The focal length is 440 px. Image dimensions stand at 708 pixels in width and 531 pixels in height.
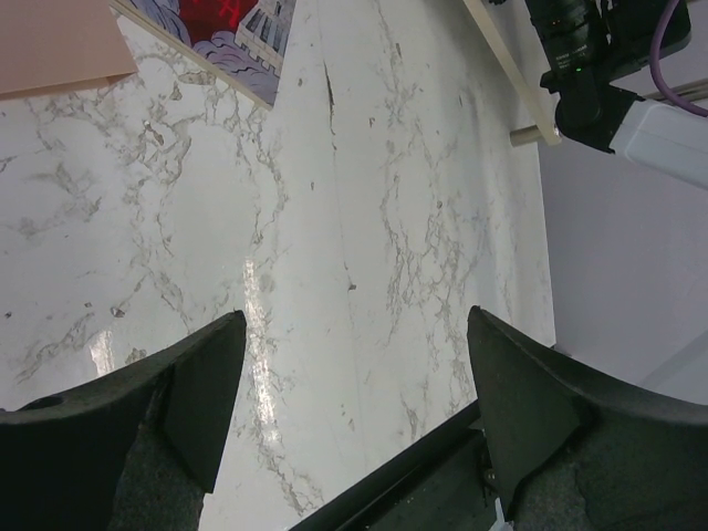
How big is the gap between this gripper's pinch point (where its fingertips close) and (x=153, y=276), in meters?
0.140

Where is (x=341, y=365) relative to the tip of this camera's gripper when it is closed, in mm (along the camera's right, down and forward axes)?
(-13, 59, 191)

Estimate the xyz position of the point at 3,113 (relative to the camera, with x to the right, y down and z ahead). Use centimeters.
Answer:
(-15.7, -6.8, 19.0)

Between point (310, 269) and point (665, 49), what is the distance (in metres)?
0.381

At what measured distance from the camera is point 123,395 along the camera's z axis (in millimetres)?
79

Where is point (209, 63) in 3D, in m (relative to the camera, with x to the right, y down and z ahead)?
(-0.092, -0.124, 0.262)

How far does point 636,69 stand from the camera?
1.339 ft

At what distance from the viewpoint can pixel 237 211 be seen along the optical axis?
0.911 feet

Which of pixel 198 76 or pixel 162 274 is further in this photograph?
pixel 198 76

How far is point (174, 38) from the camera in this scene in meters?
0.245

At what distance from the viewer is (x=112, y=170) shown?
222 mm

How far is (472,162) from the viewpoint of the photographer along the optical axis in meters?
0.540

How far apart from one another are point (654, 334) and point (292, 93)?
0.709 metres

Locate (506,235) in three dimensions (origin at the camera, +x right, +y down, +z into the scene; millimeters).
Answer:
(204, -45, 605)

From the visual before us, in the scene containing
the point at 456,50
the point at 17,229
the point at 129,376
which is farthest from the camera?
the point at 456,50

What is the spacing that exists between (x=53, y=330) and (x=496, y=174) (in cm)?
53.6

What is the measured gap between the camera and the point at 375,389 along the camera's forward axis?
0.370 m

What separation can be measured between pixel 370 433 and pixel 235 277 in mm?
181

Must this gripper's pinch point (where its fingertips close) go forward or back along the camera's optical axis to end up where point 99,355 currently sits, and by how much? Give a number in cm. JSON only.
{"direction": "forward", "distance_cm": 6.2}

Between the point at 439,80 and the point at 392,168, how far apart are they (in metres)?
0.157

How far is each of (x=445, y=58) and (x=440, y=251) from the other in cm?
23.1

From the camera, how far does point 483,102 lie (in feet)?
1.898

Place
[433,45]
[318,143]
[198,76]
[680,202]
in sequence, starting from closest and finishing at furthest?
[198,76] < [318,143] < [433,45] < [680,202]

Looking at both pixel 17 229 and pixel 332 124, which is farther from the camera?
pixel 332 124

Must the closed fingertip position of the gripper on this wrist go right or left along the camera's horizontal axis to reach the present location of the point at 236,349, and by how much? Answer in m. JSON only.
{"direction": "left", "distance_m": 0.038}

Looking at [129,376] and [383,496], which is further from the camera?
[383,496]

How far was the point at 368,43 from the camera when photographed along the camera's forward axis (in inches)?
15.53
